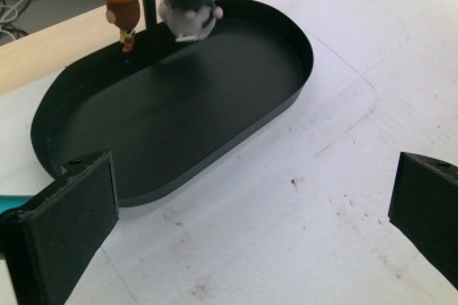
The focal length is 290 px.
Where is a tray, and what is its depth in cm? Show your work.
Location: (163, 120)
Opposite edges: (51, 175), (287, 17)
Apparent size = √((287 - 51)² + (175 - 17)²) = 284 px
Physical size ≈ 29.9 cm
Distance from the camera = focal length × physical size / apparent size = 290 × 29.9 / 284 = 30.5 cm
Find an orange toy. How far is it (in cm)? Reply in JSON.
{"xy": [122, 8], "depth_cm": 20.5}
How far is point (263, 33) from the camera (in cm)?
35.4
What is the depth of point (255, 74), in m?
0.326
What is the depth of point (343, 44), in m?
0.368
